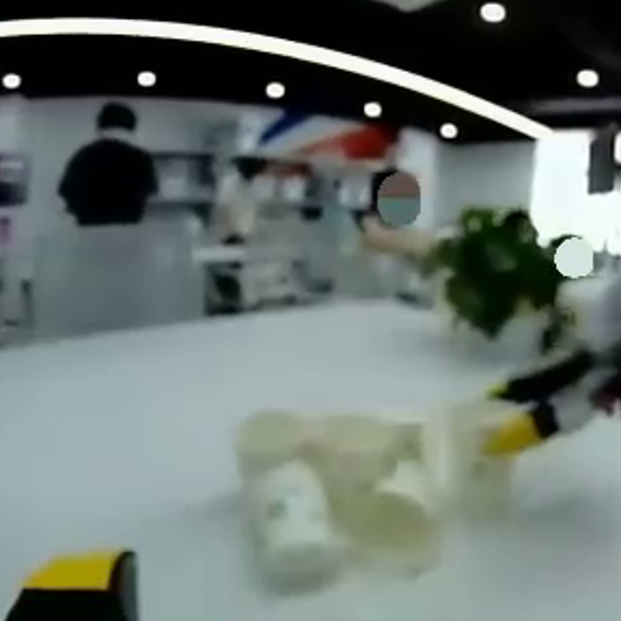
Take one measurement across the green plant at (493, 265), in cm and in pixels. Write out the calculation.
Physical size: about 22.7 cm
Endpoints: (458, 235), (546, 311)
Size in pixels = sqrt((546 - 458)^2 + (311 - 235)^2) = 116 px
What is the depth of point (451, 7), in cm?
287.0
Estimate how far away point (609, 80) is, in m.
3.764
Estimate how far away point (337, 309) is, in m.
1.351
